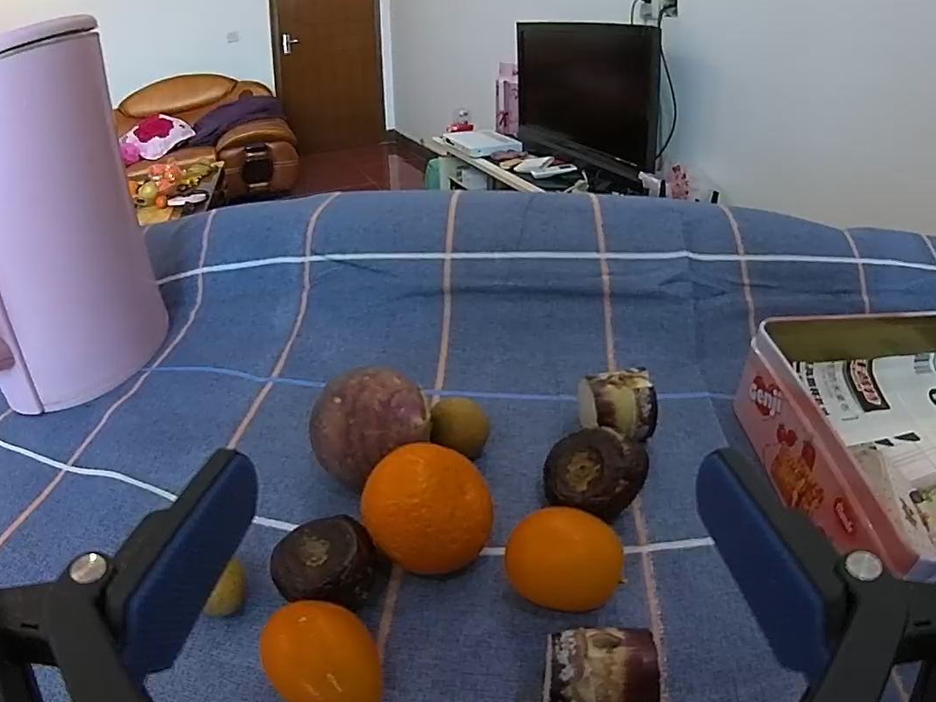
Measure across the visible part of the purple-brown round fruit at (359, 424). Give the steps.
Actual span ≈ 4.9 cm
Edges: (314, 456), (416, 385)
Span in pixels = √((416 − 314)² + (456 − 385)²) = 124 px
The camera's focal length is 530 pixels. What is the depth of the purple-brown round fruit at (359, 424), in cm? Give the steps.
Depth = focal length × actual span ÷ span in pixels = 530 × 4.9 ÷ 124 = 20.9 cm
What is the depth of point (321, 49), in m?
3.763
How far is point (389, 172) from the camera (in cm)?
350.8
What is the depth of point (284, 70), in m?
3.701
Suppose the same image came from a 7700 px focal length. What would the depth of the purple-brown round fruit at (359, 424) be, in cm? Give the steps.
Depth = focal length × actual span ÷ span in pixels = 7700 × 4.9 ÷ 124 = 304.3 cm
